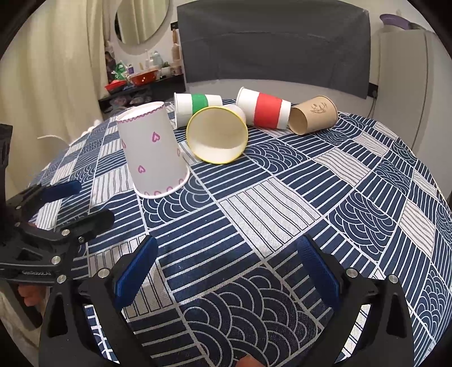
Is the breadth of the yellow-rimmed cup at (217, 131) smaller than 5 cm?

no

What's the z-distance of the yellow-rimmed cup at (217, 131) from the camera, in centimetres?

19.7

